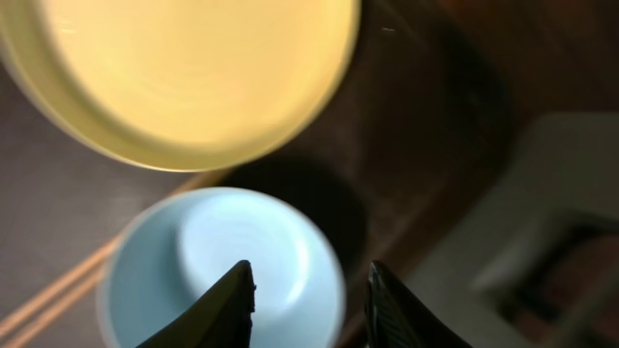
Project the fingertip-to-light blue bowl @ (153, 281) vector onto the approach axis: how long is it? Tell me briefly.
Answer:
About 7.6 cm, forward only.
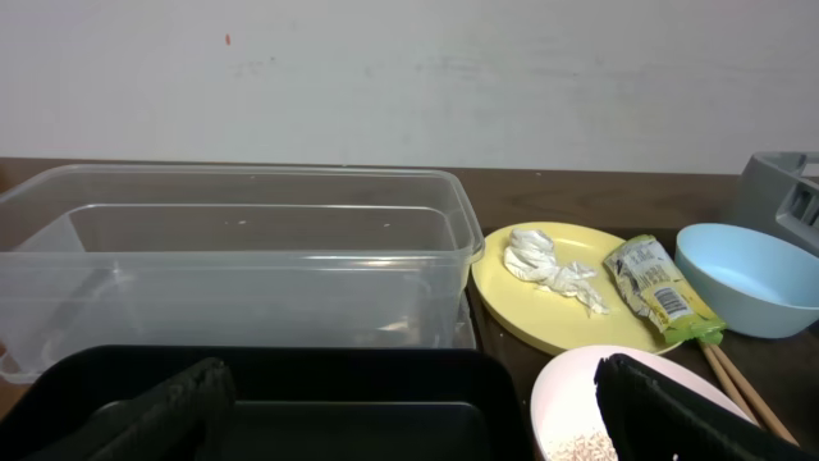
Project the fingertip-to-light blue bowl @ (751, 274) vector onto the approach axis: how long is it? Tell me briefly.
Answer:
About 26.3 cm, forward only.
